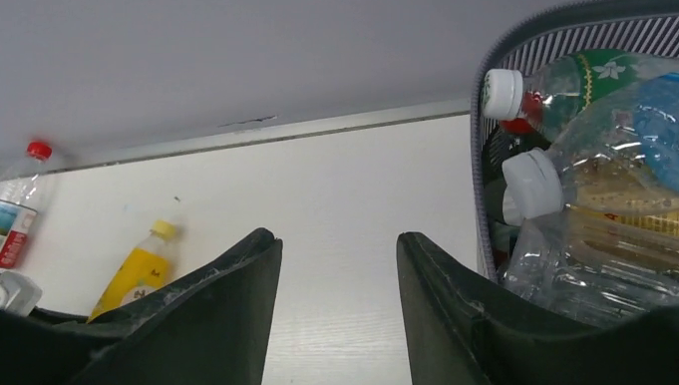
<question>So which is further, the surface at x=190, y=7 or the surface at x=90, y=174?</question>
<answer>surface at x=90, y=174</answer>
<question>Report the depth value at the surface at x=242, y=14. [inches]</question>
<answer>17.7</answer>
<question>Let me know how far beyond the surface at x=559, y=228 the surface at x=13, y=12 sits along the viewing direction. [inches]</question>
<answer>9.0</answer>
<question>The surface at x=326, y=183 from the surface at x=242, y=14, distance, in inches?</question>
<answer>9.5</answer>
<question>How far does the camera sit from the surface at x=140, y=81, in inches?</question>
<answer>21.6</answer>
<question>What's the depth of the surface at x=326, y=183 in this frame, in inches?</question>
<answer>23.3</answer>
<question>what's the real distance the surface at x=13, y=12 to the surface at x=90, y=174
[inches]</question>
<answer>11.8</answer>
